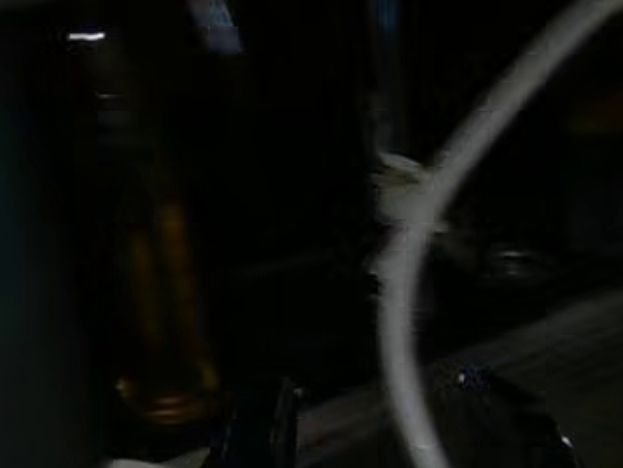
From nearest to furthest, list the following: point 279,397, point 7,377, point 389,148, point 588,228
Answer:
1. point 279,397
2. point 7,377
3. point 389,148
4. point 588,228

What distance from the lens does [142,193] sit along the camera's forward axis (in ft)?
1.24

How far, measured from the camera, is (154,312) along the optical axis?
15.55 inches

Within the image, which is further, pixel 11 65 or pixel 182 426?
pixel 182 426

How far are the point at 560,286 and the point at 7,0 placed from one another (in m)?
0.42

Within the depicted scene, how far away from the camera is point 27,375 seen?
1.037 feet

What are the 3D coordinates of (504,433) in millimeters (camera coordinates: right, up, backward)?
(25, -26, -90)

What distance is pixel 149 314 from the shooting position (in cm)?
39.4

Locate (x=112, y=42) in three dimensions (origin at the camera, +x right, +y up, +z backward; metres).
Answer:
(-0.102, 0.096, -0.373)

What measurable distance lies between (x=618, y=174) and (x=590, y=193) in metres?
0.03

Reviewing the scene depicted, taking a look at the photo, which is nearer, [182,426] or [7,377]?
[7,377]

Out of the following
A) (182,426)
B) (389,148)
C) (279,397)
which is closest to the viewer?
(279,397)

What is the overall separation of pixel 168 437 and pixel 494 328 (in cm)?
23.9

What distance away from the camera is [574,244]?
608mm

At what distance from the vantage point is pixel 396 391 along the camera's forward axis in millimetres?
298

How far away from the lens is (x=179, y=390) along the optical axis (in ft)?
1.35

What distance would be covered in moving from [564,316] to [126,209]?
0.32m

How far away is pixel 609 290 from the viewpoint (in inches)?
21.52

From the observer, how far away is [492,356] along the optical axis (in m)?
0.48

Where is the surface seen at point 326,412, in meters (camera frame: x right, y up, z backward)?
(0.008, -0.109, -0.428)

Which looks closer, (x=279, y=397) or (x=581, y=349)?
(x=279, y=397)

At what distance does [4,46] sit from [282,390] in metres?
0.26

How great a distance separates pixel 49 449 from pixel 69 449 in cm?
1.2
